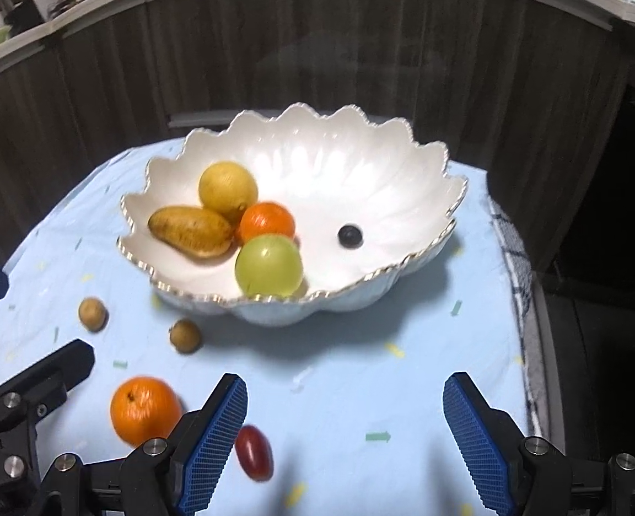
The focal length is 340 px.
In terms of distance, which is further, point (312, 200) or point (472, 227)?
point (312, 200)

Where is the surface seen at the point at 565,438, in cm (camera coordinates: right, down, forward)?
(48.5, 34.7, 46.5)

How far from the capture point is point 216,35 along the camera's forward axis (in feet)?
1.903

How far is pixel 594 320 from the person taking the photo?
48.1cm

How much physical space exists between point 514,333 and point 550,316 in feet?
2.031

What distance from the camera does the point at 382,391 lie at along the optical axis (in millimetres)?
195

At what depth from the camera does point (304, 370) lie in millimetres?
211

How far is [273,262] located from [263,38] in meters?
0.571

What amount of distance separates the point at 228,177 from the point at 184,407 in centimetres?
18.8

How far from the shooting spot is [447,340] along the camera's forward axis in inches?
8.45

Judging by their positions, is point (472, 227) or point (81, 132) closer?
point (472, 227)

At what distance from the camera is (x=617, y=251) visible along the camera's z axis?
1.409 ft

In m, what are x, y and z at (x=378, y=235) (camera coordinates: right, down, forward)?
(0.053, -0.020, 0.292)

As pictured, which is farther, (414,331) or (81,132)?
(81,132)

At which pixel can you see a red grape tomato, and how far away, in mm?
(254,452), 160 mm

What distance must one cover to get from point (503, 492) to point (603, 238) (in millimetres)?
661

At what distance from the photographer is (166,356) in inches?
8.80

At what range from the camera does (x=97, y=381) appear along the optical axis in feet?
0.676

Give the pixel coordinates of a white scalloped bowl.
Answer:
(395,183)
